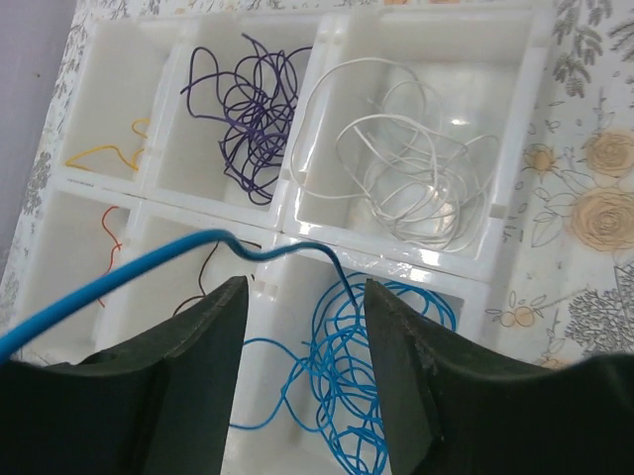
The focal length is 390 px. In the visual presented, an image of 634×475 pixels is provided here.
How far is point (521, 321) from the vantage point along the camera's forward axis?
249mm

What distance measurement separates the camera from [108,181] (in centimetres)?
30.7

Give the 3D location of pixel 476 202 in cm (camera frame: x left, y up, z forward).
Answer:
(-11.5, 2.7, 26.6)

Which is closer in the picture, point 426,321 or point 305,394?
point 426,321

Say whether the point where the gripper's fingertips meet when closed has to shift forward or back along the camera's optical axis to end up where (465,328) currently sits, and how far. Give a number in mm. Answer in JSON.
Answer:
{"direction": "forward", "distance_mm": 41}

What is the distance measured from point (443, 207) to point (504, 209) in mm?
86

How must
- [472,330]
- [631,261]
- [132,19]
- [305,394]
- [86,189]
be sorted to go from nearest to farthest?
[472,330] → [631,261] → [305,394] → [86,189] → [132,19]

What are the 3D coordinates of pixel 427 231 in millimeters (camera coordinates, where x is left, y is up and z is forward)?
(-85, 7, 278)

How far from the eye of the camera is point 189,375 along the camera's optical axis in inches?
2.99

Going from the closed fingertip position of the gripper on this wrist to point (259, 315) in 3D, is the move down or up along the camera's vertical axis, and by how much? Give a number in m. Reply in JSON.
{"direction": "down", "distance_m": 0.027}

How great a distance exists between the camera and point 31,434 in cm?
3.8

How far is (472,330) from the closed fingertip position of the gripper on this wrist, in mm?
94

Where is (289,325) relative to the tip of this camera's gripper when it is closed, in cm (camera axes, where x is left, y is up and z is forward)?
(1.1, -3.7, 10.3)

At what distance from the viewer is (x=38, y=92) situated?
0.490 metres

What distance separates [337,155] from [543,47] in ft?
0.403

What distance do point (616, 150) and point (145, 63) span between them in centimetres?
40.5

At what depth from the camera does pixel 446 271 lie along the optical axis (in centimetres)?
19.7

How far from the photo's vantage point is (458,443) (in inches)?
2.38

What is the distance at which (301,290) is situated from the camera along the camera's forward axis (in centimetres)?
25.5

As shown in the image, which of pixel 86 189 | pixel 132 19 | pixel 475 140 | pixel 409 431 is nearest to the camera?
pixel 409 431

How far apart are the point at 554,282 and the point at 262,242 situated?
0.187 m

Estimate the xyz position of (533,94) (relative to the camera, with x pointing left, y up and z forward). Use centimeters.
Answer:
(-11.1, 7.3, 19.0)

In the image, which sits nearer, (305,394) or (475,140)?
(475,140)

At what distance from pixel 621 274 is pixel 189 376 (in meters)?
0.262

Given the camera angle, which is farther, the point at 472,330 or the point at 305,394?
the point at 305,394

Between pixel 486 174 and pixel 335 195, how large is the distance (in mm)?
107

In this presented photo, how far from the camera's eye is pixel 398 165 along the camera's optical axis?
0.292 meters
